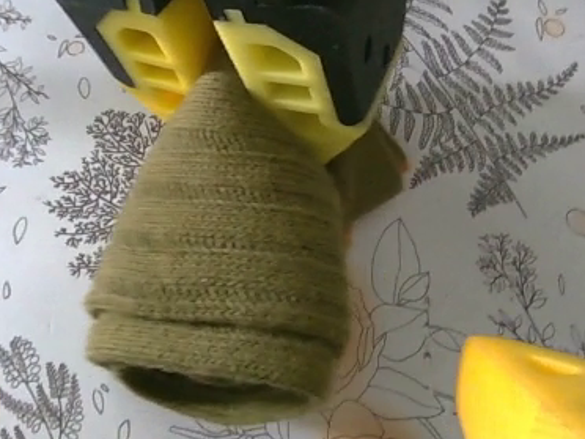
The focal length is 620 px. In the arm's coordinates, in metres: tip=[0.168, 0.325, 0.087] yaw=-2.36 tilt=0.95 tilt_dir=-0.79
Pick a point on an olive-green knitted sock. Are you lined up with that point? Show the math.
Olive-green knitted sock: pixel (219, 307)
Spot straight below the gripper: (224, 388)
Error right in the picture ~ -0.001 m
Error up in the picture ~ 0.013 m
Picture right, in the arm's axes = (cos(yaw), sin(yaw)) = (cos(-2.36), sin(-2.36)) = (-0.710, -0.704)
Picture up, in the arm's axes = (-sin(yaw), cos(yaw)) = (0.704, -0.710)
Move = error right * picture right + error up * picture up = -0.001 * (-0.710, -0.704) + 0.013 * (0.704, -0.710) = (0.010, -0.009) m
New position = tip + move = (0.168, 0.325) + (0.010, -0.009) = (0.178, 0.316) m
Length of the move = sqrt(0.010**2 + (-0.009)**2) = 0.013 m
Lined up (within 0.02 m)? 0.013 < 0.02, so yes
